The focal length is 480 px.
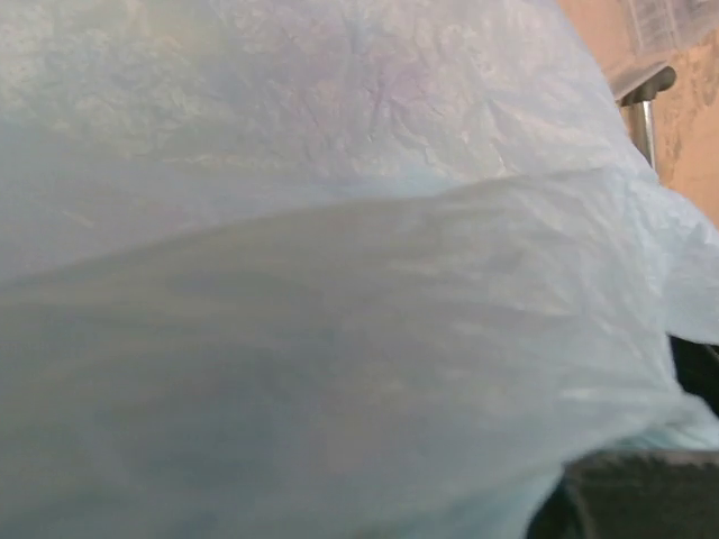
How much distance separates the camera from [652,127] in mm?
342

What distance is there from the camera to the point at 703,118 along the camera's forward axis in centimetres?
40.4

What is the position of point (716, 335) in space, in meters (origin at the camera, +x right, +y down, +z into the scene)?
(0.107, 0.020, 0.138)

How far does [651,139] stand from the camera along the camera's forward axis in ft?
1.12

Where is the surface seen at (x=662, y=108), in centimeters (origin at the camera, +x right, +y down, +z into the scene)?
(23.9, -12.7, 36.8)

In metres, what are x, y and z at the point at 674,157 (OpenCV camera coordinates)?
(0.258, -0.092, 0.383)

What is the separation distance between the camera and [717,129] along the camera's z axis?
41.6cm

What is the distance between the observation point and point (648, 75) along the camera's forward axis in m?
0.33

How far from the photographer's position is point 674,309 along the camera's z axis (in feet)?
0.46

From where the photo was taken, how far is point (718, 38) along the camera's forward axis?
40.6cm

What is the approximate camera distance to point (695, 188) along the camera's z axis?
1.329 ft

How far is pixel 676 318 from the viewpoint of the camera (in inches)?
5.53
